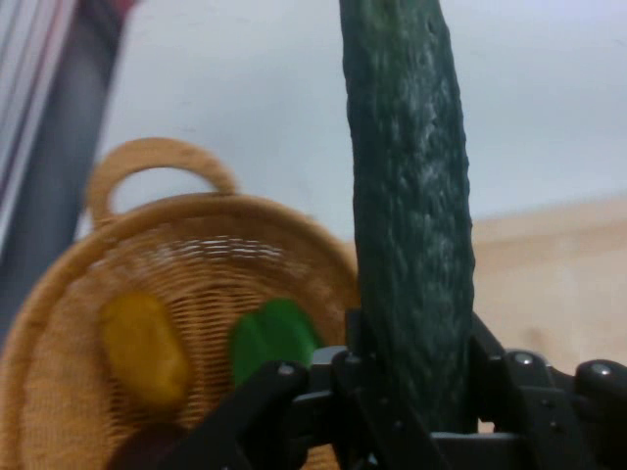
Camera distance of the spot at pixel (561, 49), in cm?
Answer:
54.4 centimetres
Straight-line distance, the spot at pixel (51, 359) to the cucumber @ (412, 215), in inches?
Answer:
14.2 inches
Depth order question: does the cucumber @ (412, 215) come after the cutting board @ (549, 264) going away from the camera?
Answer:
no
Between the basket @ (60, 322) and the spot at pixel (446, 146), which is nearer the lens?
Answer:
the spot at pixel (446, 146)
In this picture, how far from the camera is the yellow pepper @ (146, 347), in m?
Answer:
0.396 metres
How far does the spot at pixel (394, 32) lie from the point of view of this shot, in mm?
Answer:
141 millimetres
